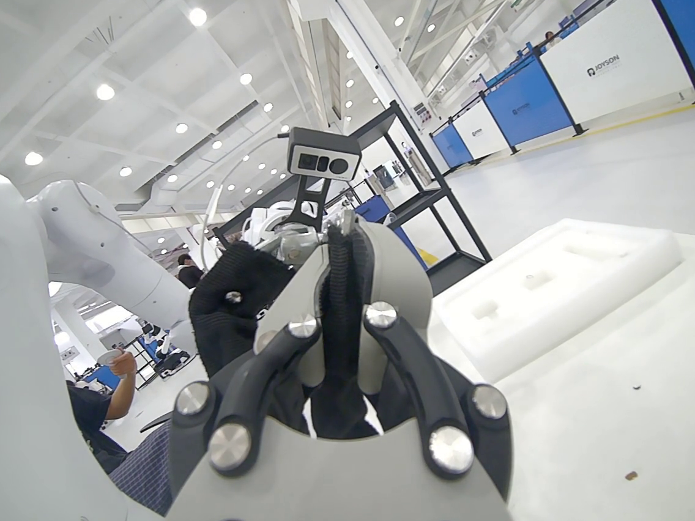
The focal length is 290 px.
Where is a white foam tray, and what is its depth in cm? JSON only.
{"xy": [558, 286], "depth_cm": 39.8}
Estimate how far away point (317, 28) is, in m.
3.500
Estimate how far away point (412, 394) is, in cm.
7.2
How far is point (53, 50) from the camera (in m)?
1.947
